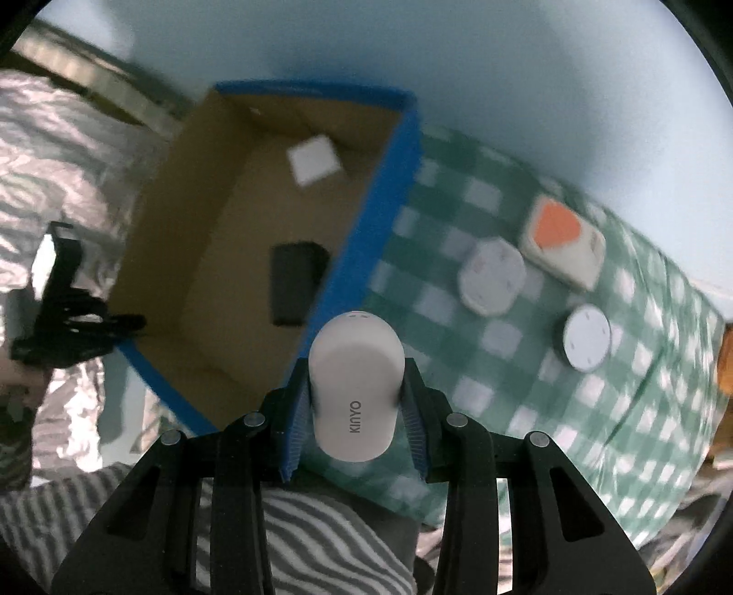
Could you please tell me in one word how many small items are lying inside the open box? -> Two
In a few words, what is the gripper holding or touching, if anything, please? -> A rounded white KINYO device
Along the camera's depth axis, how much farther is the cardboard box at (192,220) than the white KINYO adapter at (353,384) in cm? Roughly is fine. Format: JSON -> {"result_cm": 20}
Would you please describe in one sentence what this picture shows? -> A black gripper holds a rounded white object marked KINYO near an open blue-edged box containing a white and a black block, with a few small white items on a green checked cloth beside it.
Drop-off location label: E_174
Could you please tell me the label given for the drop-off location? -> The drop-off location label is E_174.
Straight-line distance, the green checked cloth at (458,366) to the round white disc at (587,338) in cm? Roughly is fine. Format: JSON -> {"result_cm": 13}
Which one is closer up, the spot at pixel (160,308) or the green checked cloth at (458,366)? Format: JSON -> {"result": "green checked cloth at (458,366)"}
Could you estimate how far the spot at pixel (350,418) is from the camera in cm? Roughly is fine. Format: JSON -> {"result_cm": 11}
